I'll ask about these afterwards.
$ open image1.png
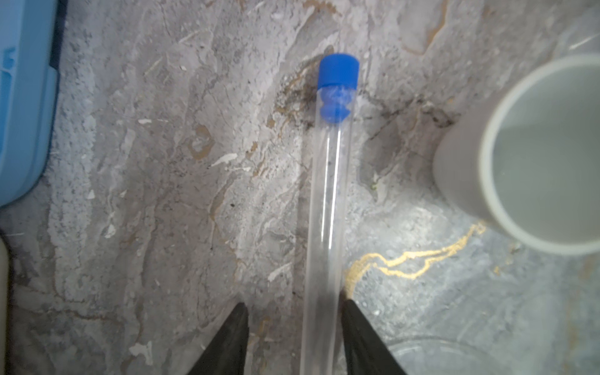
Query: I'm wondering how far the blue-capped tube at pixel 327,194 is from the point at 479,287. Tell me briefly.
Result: approx 3.0 inches
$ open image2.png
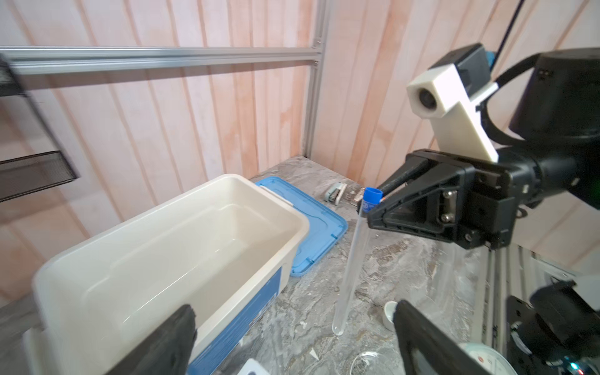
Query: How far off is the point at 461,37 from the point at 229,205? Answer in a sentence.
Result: They're about 27.9 inches apart.
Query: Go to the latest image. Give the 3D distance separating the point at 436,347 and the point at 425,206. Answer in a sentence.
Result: I'd say 6.4 inches.
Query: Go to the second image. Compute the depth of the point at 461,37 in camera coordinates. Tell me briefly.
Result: 21.2 inches.
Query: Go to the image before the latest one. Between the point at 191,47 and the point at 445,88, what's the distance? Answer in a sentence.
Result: My estimate is 4.4 inches.
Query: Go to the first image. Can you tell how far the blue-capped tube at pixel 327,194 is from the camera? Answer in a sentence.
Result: I'd say 3.7 inches.
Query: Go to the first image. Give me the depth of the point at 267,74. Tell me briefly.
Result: Looks like 3.6 inches.
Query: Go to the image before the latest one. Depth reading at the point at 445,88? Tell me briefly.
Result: Roughly 3.4 inches.
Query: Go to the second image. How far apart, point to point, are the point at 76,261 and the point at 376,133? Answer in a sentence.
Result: It's about 32.5 inches.
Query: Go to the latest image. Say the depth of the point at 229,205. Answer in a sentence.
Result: I'd estimate 19.5 inches.
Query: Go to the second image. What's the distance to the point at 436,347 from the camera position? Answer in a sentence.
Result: That's 2.6 inches.
